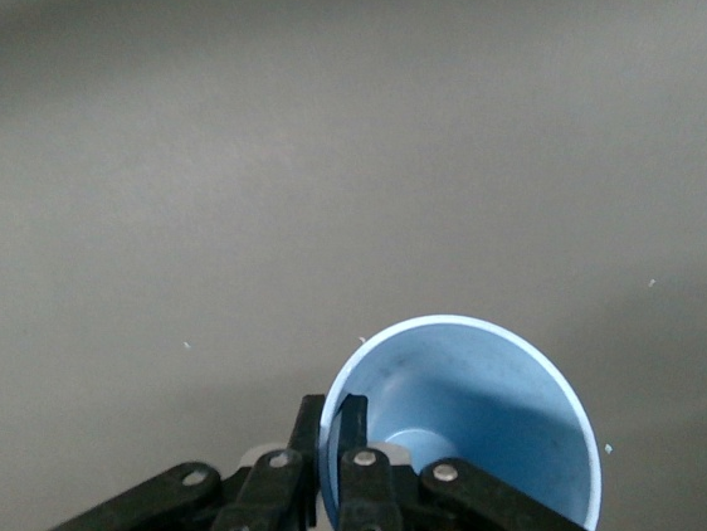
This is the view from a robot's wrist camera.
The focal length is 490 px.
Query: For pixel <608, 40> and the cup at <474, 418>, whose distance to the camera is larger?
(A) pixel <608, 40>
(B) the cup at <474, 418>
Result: (A)
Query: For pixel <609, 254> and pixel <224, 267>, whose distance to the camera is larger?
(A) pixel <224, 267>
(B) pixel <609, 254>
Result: (A)
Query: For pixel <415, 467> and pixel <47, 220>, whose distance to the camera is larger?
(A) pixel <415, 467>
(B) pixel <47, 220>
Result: (B)
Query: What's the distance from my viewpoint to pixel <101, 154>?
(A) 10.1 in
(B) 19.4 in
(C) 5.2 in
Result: (B)
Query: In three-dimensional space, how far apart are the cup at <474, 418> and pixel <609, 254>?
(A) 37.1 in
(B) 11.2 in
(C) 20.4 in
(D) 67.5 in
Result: (B)
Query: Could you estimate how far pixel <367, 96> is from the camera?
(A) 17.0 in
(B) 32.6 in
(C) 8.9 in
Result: (A)
